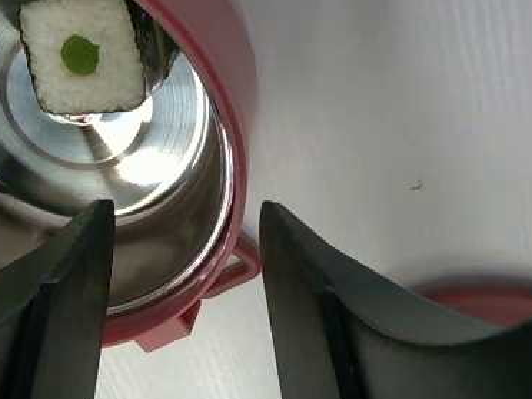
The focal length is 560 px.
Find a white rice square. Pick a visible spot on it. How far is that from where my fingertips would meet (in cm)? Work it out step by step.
Where the fingertips would meet: pixel (185, 213), depth ≈ 14.9 cm
White rice square: pixel (97, 19), depth ≈ 18.3 cm
Ahead = object depth - fingertip depth = 18.3 - 14.9 = 3.4 cm
Right of the fingertips ≈ -2.9 cm
Down from the fingertips ≈ -5.9 cm
Total distance = sqrt(ahead^2 + right^2 + down^2) = sqrt(3.4^2 + (-2.9)^2 + (-5.9)^2) = 7.4 cm
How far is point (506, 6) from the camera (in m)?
0.187
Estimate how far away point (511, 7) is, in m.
0.187
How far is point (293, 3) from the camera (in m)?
0.198
